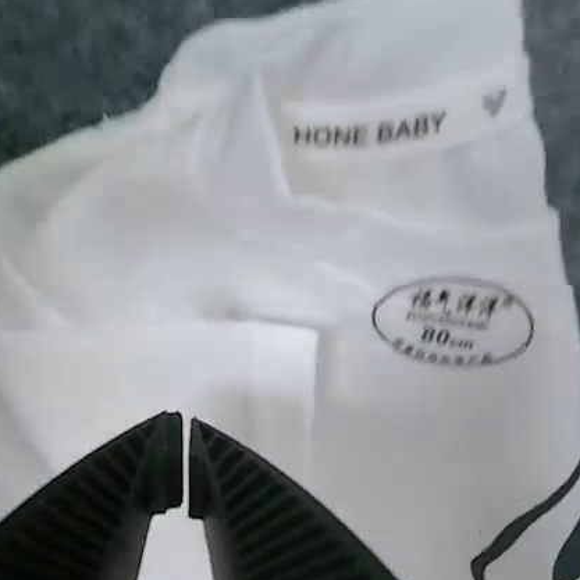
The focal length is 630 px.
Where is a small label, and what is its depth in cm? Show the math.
Position in the image: (451, 321)
Edge pixels: (373, 321), (533, 321)
Size in pixels = 533 - 373 = 160 px
Actual size: about 3.7 cm
Distance from the camera = focal length * actual size / size in pixels = 630 * 3.7 / 160 = 14.6 cm
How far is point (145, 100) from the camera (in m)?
0.139
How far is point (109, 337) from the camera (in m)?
0.148
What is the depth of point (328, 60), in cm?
12.8
